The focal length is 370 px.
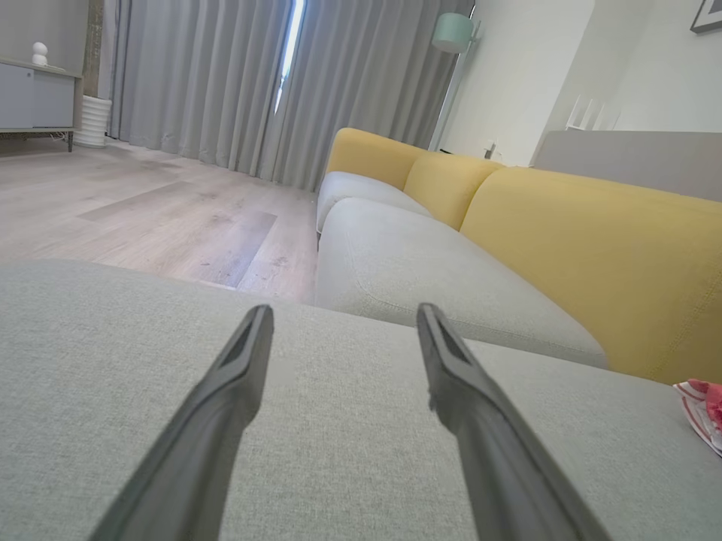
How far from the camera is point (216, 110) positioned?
3375 mm

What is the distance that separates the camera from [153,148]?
11.150ft

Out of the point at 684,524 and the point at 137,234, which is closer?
the point at 684,524

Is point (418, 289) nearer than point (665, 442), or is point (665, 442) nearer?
point (665, 442)

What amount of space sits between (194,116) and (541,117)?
2.940m

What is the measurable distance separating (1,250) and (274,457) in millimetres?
1309

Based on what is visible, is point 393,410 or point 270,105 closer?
point 393,410

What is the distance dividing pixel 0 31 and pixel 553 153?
308.6cm

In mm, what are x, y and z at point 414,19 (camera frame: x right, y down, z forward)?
(472, -2224, 3327)

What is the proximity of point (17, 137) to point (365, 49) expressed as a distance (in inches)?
109.20

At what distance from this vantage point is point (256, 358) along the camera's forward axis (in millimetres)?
86

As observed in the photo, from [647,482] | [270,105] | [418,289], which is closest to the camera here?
[647,482]

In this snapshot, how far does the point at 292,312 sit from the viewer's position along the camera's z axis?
1.392 ft

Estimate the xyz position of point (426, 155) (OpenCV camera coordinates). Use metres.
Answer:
(0.462, -0.829, 2.703)

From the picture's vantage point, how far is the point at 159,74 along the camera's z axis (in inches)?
126.66

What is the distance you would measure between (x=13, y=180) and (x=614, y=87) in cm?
283.0

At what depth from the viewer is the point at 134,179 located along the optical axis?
85.67 inches

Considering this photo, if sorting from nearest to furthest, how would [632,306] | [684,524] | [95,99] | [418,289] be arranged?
[684,524]
[418,289]
[632,306]
[95,99]

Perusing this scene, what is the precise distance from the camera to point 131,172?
232.9 centimetres

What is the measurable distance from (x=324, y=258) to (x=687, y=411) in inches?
34.27

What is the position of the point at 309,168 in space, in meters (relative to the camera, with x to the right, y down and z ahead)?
(-0.510, -1.001, 3.633)

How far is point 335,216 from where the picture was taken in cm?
139.6

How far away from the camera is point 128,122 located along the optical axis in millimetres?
3305
